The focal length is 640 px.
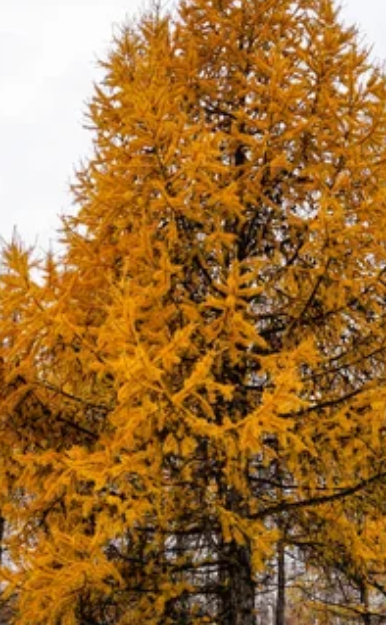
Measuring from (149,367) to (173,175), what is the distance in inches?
76.3

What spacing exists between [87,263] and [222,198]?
4.50ft

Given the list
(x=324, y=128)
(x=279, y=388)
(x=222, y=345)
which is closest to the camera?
(x=279, y=388)

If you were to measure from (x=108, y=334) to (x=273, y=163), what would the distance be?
2102 mm

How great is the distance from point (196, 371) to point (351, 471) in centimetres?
231

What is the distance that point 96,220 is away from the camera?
237 inches

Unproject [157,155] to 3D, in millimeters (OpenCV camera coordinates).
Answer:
(-268, -1218, 5153)

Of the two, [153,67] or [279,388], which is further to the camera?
[153,67]

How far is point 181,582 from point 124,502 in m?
1.52

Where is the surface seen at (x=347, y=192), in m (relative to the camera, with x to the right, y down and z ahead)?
(1.38, -1.06, 5.71)

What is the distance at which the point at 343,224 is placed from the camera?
5.16 m

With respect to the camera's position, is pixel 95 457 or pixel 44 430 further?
pixel 44 430

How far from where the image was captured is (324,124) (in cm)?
572

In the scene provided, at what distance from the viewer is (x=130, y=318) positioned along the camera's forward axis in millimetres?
4415

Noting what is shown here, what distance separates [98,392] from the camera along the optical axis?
19.5ft

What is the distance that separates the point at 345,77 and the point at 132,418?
3.67m

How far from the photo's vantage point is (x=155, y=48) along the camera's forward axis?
6.12 m

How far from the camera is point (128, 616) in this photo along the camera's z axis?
5.37 m

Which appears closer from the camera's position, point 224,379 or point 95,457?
point 95,457

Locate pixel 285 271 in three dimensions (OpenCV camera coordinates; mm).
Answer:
(786, -344, 5432)

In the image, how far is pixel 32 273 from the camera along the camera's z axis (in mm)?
5394

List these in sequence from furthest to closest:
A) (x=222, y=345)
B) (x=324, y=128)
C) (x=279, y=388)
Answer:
(x=324, y=128) > (x=222, y=345) > (x=279, y=388)

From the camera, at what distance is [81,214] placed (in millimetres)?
6065
